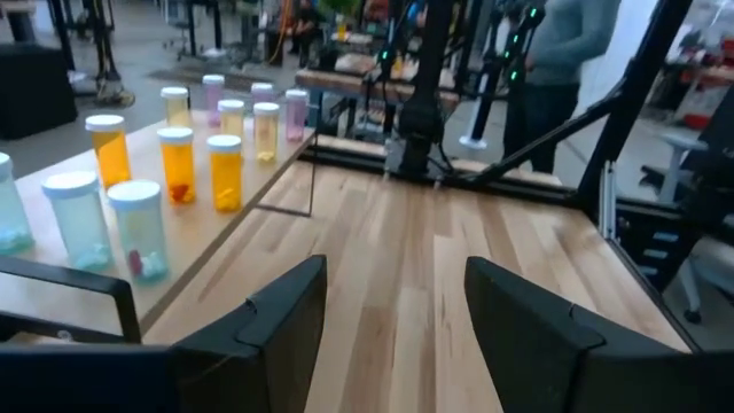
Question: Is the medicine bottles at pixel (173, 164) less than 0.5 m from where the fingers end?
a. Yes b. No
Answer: a.

